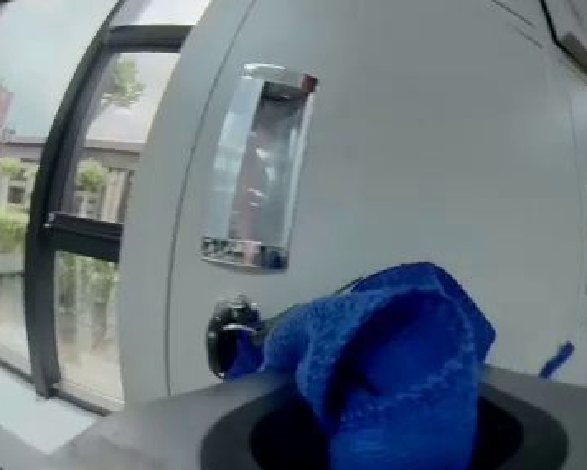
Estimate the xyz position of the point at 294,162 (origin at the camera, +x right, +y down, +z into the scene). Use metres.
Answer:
(0.000, -0.037, 0.127)

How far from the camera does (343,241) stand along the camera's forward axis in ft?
0.407

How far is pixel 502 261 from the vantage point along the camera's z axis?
0.120 meters

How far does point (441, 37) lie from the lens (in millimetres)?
130

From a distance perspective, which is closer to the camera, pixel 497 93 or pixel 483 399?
pixel 483 399

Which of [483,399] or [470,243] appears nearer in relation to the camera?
[483,399]

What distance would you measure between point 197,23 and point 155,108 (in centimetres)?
6.3

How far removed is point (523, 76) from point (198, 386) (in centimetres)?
32.2

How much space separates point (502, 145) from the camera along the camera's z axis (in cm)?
12.5

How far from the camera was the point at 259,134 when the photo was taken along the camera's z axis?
12.7 centimetres

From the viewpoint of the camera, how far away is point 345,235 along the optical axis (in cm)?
12.4

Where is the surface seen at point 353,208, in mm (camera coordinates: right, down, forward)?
(30, -14, 125)

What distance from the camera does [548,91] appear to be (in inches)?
5.01

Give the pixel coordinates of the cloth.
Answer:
(393, 371)

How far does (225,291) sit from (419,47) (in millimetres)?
194

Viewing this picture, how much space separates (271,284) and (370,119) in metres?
0.104

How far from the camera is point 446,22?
13.1cm
